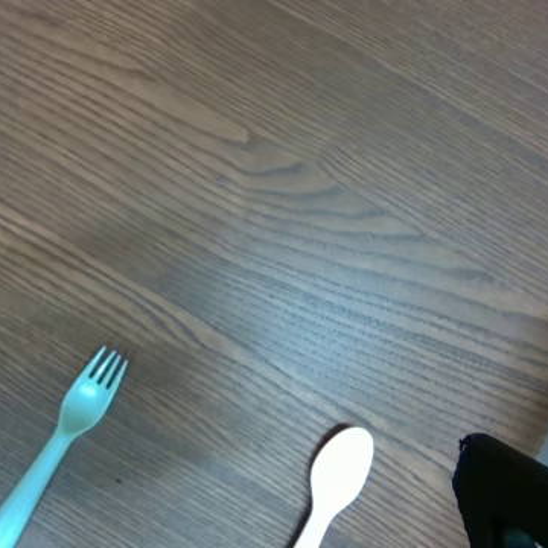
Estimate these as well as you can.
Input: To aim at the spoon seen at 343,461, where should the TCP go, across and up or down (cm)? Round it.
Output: 8 centimeters right, then 17 centimeters down.
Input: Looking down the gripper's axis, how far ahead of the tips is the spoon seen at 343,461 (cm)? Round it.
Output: 15 centimeters.
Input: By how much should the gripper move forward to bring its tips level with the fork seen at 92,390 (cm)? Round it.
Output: 17 centimeters.
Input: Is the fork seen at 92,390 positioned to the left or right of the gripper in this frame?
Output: Left.
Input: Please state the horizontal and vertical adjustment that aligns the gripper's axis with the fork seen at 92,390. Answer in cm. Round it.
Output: 8 centimeters left, then 12 centimeters down.
